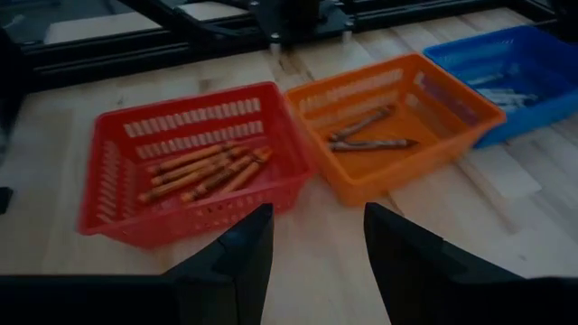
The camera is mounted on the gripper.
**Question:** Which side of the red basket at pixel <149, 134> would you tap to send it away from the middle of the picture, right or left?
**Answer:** right

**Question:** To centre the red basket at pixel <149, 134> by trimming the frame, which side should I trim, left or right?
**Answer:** right

